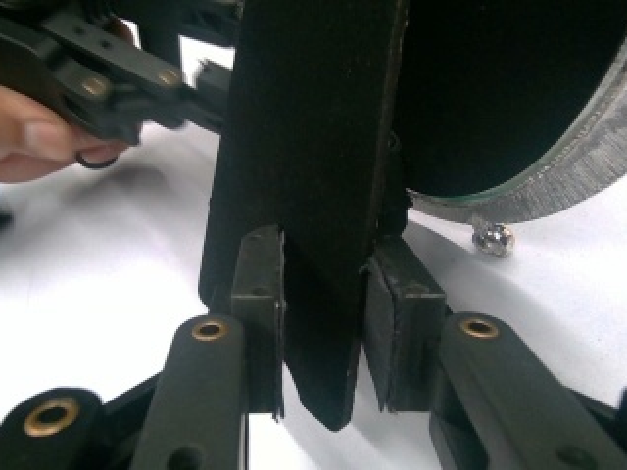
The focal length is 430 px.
**Question:** Looking at this photo, what's the depth of the flat black stand leg near [310, 147] in inches?
**Answer:** about 3.6 inches

**Question:** Looking at this photo, would you say the spot at [590, 378] is nearer to the camera than the small metal stud near [492, 239]? Answer yes or no.
**Answer:** yes

**Question:** What's the range from the camera to the spot at [618, 241] in inches?
**Answer:** about 5.7 inches

**Question:** Can you tell how far the spot at [304, 404] is from the camera in inches?
**Answer:** about 3.8 inches

**Question:** Quick check: how far is the small metal stud near [492, 239] from the flat black stand leg near [310, 147] in inches?
**Answer:** about 3.7 inches

**Question:** How far does the camera sit from the spot at [71, 22] in inches?
**Answer:** about 5.1 inches

